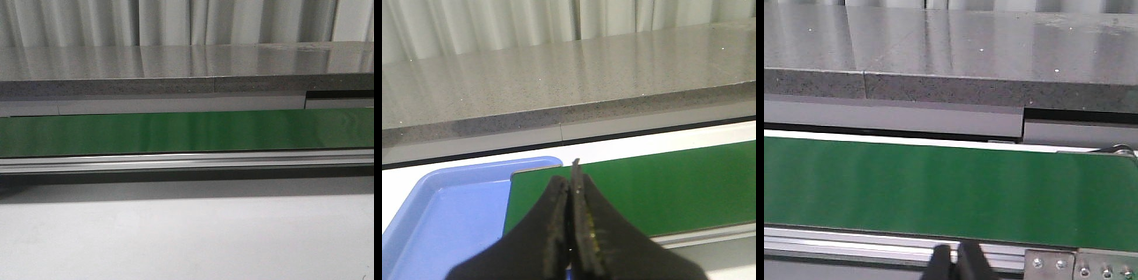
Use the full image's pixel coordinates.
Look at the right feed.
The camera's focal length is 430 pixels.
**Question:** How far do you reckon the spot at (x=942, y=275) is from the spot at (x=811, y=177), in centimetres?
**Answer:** 32.0 centimetres

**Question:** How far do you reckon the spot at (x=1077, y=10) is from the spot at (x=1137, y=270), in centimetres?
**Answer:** 99.9 centimetres

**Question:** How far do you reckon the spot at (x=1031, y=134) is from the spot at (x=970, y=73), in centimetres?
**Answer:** 12.3 centimetres

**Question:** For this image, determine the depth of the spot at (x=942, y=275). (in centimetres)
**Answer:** 9.2 centimetres

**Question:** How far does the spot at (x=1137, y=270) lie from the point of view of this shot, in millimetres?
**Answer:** 295 millimetres

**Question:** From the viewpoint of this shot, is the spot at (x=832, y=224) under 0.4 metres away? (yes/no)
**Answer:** yes

